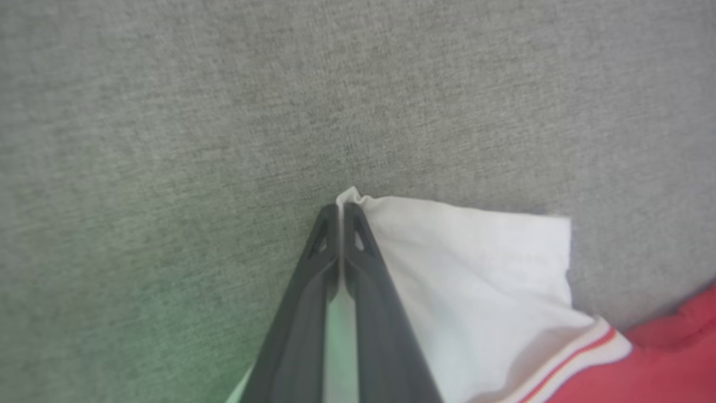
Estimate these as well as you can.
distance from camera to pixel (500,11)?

The scene depth at pixel (500,11) is 9.1 centimeters.

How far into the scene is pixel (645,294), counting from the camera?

The picture puts pixel (645,294) at a depth of 11.5 centimeters.

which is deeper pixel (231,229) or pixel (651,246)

Between pixel (231,229) and pixel (651,246), the greater distance from the camera belongs to pixel (651,246).

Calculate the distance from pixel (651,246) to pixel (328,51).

A straight line from pixel (651,246) to pixel (328,51) would be 14.3 centimeters long.

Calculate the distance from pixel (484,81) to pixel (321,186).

The distance separating pixel (484,81) and pixel (321,186) is roughly 6.3 centimeters.

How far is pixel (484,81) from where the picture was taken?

The z-distance from the camera to pixel (484,81) is 9.2 centimeters.

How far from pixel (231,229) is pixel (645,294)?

Straight-line distance, pixel (645,294) to pixel (231,229): 16.1 centimeters.

